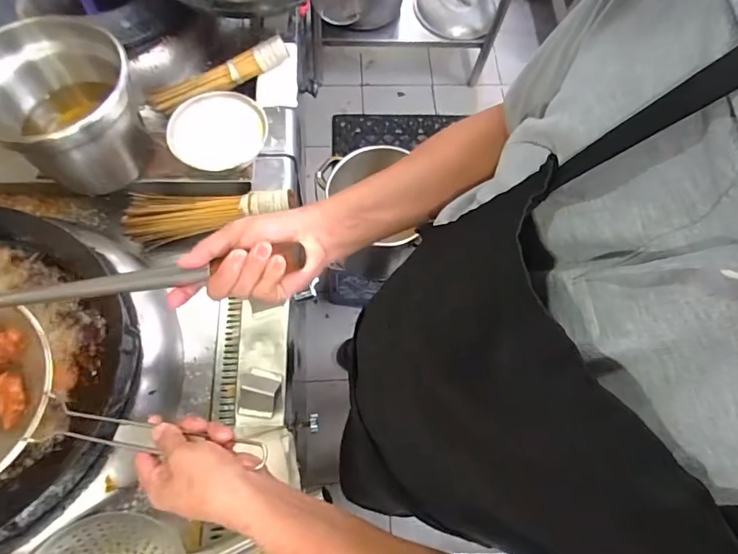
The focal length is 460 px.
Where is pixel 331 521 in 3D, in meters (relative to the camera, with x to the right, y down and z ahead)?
(-0.032, 0.205, 0.396)

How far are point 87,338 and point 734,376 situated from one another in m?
0.679

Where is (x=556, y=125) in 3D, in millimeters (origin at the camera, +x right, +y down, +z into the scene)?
(110, -89, 266)

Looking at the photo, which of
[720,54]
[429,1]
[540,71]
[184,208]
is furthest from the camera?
[429,1]

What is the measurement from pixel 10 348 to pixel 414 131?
149.2 cm

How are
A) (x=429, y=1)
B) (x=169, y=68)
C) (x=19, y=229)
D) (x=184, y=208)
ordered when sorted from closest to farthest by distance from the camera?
1. (x=19, y=229)
2. (x=184, y=208)
3. (x=169, y=68)
4. (x=429, y=1)

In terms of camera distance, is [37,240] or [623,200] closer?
[623,200]

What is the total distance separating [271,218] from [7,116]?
534 mm

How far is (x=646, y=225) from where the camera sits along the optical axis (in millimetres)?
197

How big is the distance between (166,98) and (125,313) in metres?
0.494

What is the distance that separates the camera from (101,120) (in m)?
0.667

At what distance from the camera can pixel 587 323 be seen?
21.7 centimetres

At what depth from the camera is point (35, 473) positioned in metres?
0.577

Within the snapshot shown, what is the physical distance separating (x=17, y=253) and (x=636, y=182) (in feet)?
2.475

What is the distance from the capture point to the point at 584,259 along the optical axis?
9.28 inches

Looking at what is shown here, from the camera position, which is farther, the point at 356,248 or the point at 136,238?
the point at 136,238

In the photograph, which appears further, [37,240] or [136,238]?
[136,238]

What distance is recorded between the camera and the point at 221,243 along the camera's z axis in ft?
1.419

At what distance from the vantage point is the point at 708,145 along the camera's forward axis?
182 millimetres

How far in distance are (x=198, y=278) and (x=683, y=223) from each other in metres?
0.394

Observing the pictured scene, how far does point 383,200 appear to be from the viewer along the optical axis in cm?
46.5

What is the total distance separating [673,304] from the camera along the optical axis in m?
0.180

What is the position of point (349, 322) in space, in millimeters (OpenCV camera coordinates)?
(-66, 147, 1516)
